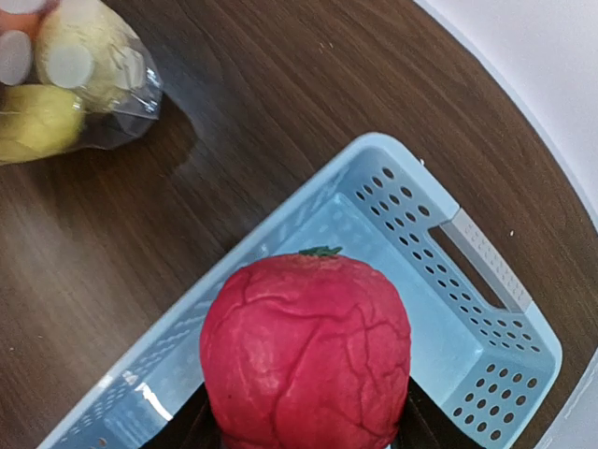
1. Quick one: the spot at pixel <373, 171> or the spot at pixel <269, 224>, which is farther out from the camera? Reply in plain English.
The spot at pixel <373, 171>, by depth.
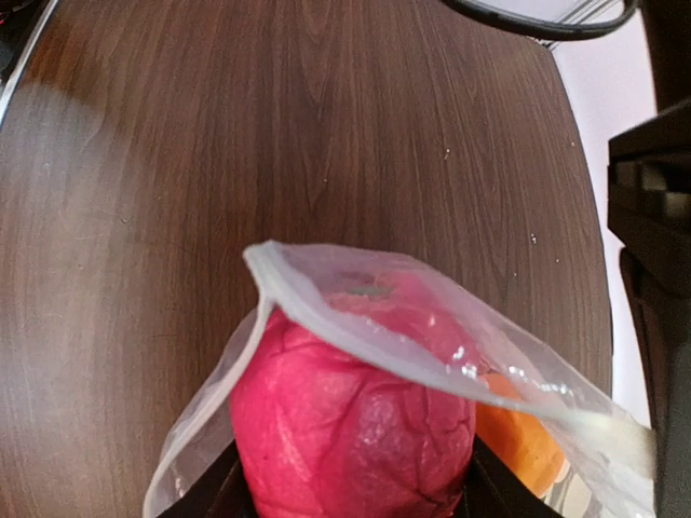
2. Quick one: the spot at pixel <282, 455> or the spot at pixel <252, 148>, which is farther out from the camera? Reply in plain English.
The spot at pixel <252, 148>, by depth.
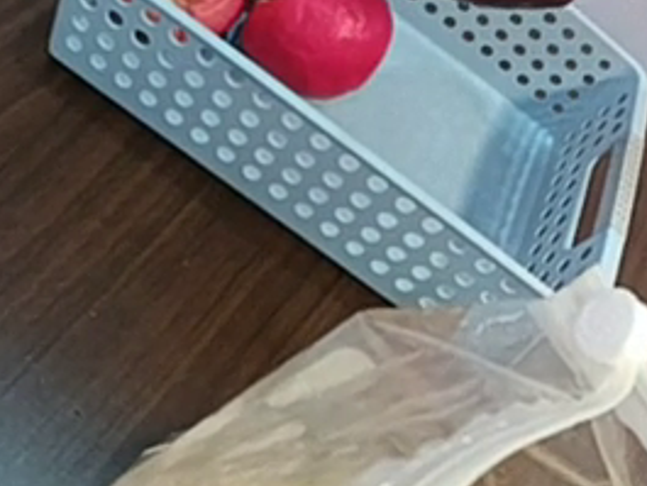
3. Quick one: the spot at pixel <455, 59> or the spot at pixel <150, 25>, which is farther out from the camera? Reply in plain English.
The spot at pixel <455, 59>, by depth.
